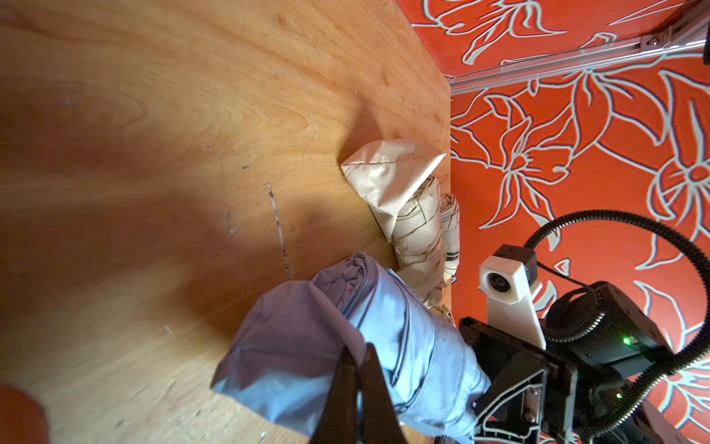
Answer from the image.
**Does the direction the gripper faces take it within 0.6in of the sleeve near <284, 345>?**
no

